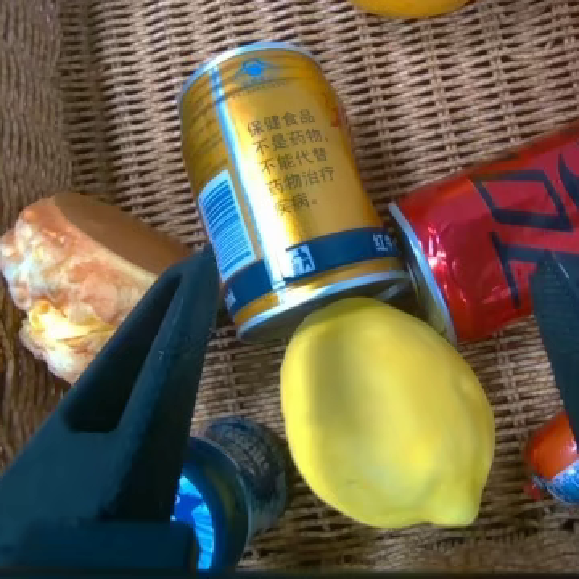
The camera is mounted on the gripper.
lens-to-gold can at (x=282, y=177) distance:
7 in
true width of the gold can at (x=282, y=177):
2 in
3D dist the gold can at (x=282, y=177) to the yellow lemon at (x=386, y=410):
3 in
